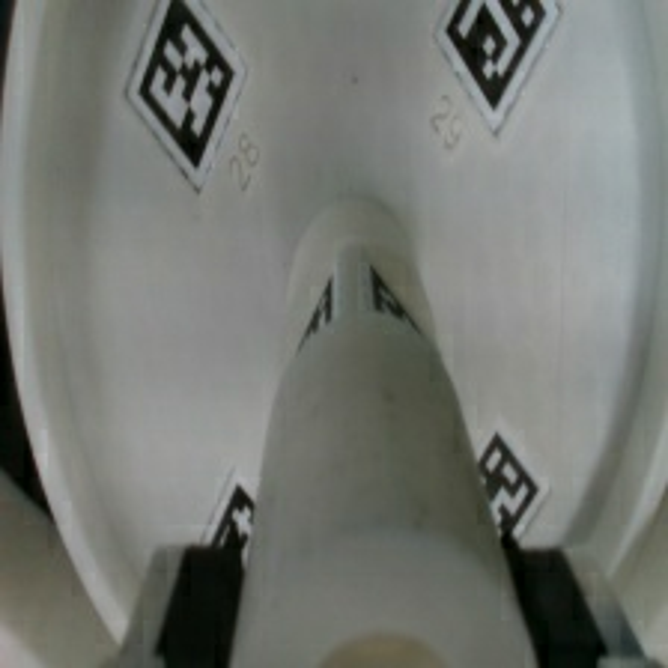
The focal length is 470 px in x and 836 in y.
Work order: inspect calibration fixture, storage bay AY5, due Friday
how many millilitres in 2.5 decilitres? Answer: 250 millilitres
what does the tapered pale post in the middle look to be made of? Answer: It looks like smooth, pale plastic, though metal can't be ruled out.
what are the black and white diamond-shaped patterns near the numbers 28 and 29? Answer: They're square fiducial markers, turned so they look like diamonds.
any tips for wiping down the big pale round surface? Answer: Wipe gently, don't scratch the markers
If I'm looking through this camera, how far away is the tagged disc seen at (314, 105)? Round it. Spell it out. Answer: fourteen centimetres
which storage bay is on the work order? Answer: The work order lists storage bay AY5.
